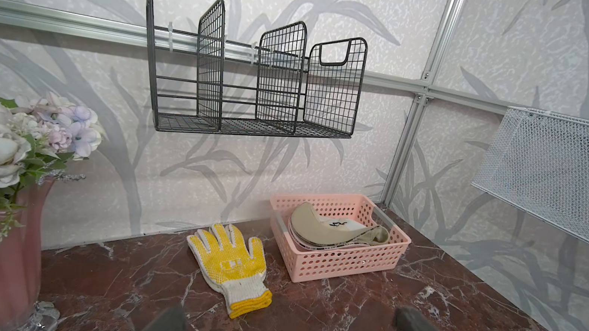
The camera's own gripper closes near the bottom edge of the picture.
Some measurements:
Still short of the glove near (233, 268) after the jaws advance 0.67 m straight ahead? Write 1 for yes and 0 for no.
0
I need the approach-axis distance from the fingertips to the basket near (310, 265). Use m.
0.314
How far do I need to slide sideways to line up with the glove near (233, 268), in m? Positive means right.
-0.110
You're trying to reach the basket near (310, 265). Move left or right?
right
